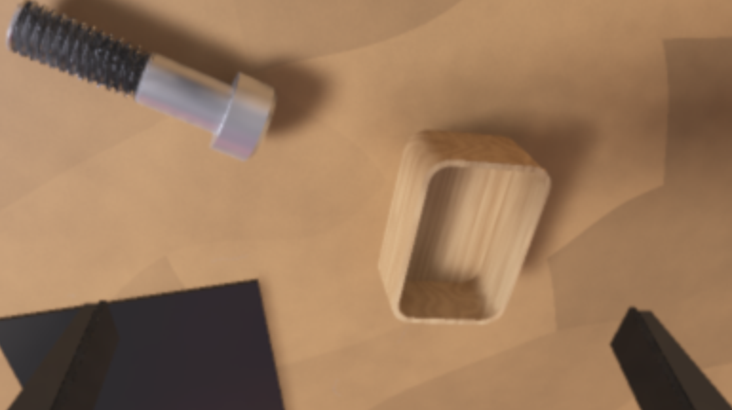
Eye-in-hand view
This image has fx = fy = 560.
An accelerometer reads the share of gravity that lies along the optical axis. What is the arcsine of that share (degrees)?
59
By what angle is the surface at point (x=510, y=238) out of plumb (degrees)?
0
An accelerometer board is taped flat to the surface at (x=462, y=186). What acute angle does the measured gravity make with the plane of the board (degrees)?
90
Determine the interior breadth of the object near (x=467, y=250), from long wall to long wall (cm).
4.0
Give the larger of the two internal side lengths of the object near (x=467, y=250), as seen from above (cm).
6.1
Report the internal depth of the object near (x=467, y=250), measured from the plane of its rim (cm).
2.4
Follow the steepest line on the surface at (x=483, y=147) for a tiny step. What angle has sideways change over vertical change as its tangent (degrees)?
0
